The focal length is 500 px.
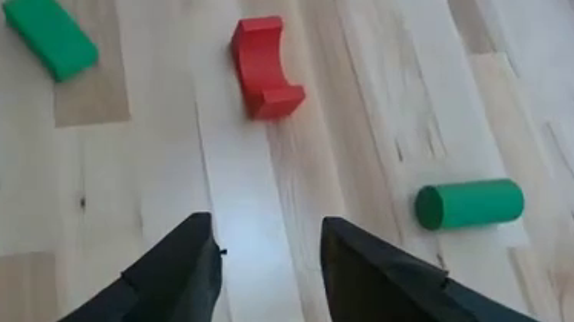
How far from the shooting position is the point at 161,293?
69 mm

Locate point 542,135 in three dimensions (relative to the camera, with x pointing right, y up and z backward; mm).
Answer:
(192, 20, -404)

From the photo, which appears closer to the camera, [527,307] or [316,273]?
[316,273]

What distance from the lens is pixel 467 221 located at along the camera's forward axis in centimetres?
33.2

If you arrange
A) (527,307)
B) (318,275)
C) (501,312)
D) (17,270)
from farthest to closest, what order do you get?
(527,307) → (318,275) → (17,270) → (501,312)

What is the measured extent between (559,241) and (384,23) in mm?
200

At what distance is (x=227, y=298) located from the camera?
0.292m

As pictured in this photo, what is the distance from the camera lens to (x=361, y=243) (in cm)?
9.1

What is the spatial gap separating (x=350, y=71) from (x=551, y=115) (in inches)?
6.59

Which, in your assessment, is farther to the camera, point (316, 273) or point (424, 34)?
point (424, 34)

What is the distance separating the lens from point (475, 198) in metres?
0.333

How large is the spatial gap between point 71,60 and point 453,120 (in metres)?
0.271

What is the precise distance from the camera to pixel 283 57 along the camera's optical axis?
13.93 inches

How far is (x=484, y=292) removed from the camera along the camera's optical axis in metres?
0.347

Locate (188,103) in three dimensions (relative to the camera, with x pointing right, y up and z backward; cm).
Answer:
(-6.6, 3.8, -32.1)

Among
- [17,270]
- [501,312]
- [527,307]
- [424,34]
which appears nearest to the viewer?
[501,312]

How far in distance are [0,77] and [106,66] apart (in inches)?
2.56

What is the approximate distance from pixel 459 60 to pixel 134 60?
0.247 metres

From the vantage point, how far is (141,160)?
0.984 feet

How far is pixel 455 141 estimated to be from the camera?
377 mm

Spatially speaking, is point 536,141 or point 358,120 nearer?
point 358,120

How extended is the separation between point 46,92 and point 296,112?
164 millimetres

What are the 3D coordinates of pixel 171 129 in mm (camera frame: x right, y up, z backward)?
(-75, 20, -312)
